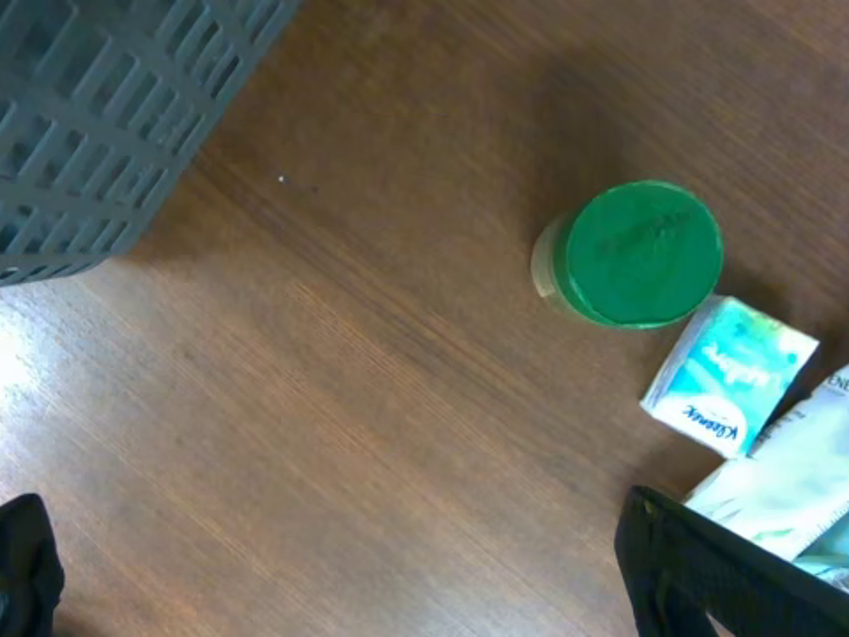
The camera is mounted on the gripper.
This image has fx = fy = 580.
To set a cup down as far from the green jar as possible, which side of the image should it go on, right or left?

left

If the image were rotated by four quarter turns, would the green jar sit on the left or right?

right

